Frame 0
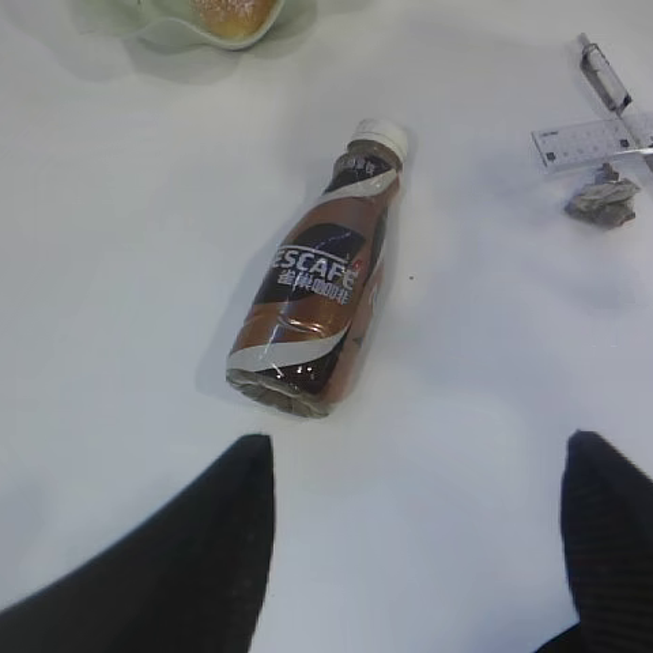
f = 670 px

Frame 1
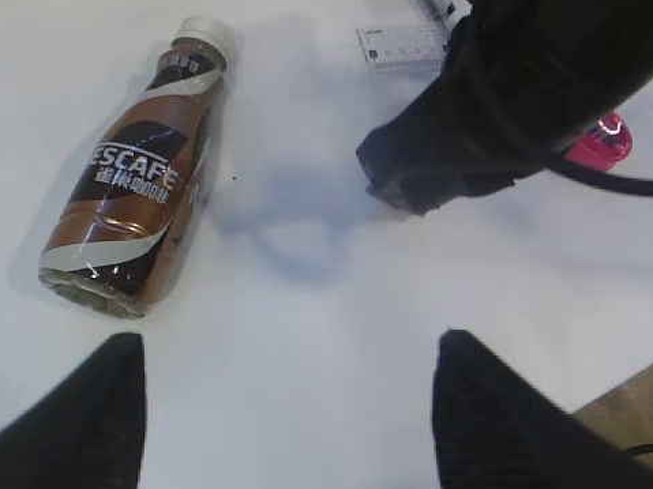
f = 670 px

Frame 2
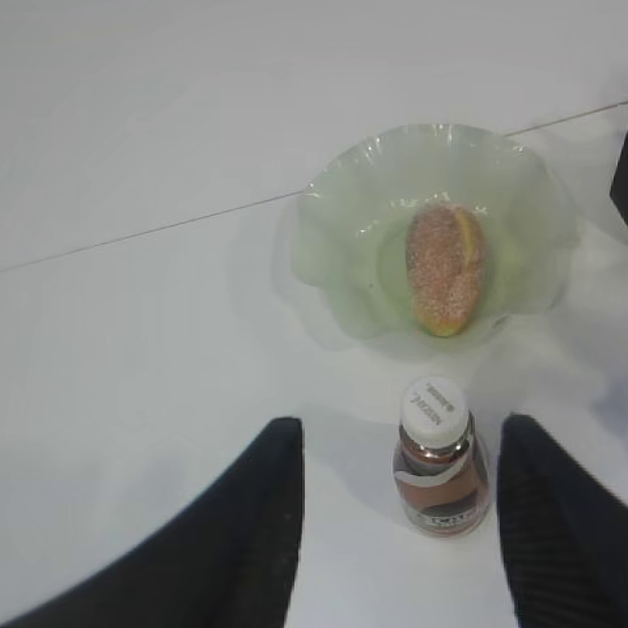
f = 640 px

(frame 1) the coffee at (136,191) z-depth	31.0 cm
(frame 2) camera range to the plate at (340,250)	53.2 cm
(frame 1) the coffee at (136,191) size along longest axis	16.3 cm
